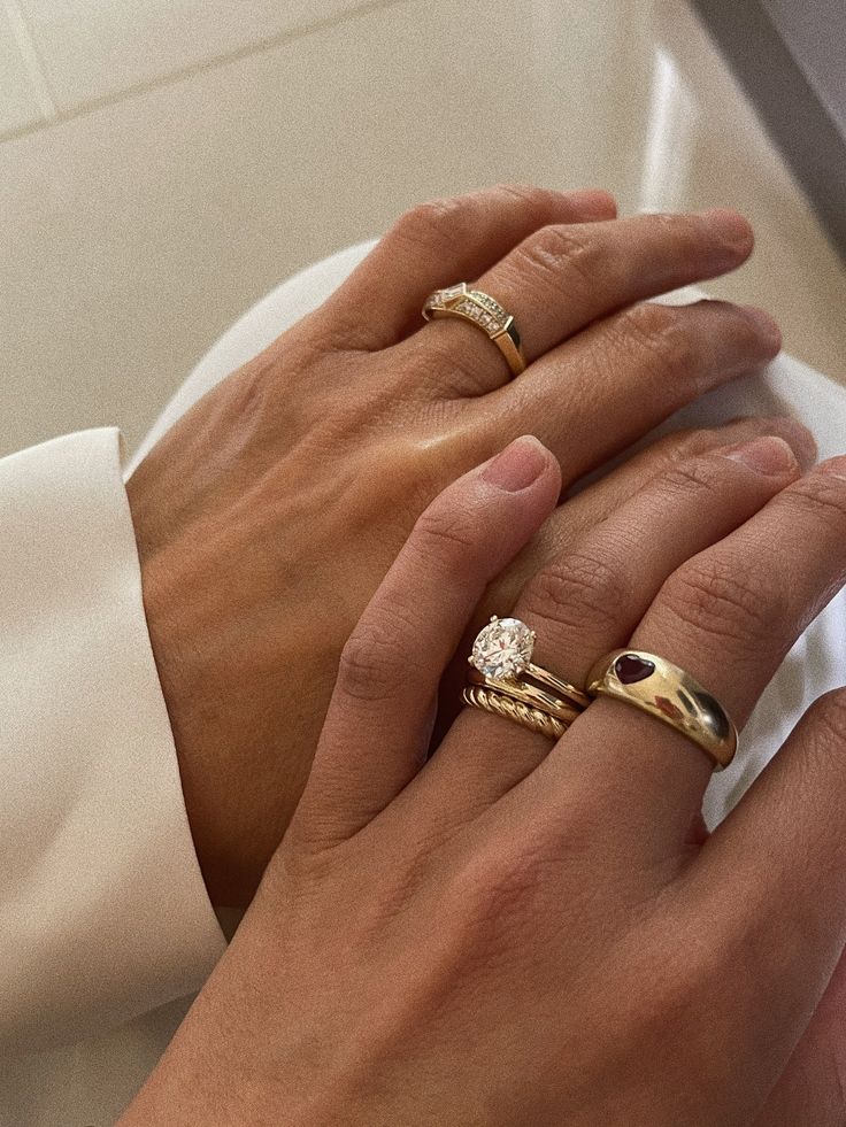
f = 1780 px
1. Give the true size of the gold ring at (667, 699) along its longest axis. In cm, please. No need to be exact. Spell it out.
two centimetres
